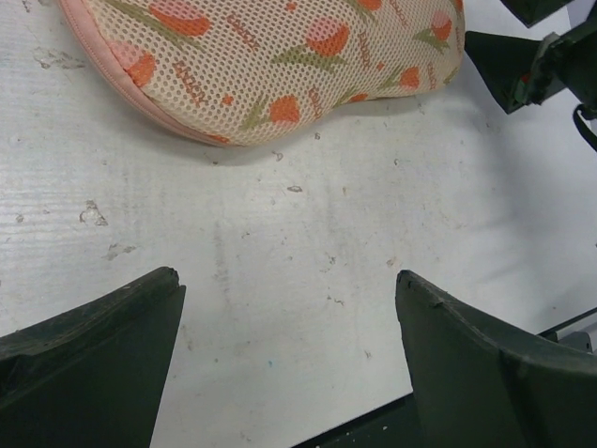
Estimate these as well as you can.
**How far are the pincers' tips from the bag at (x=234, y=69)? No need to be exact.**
117 mm

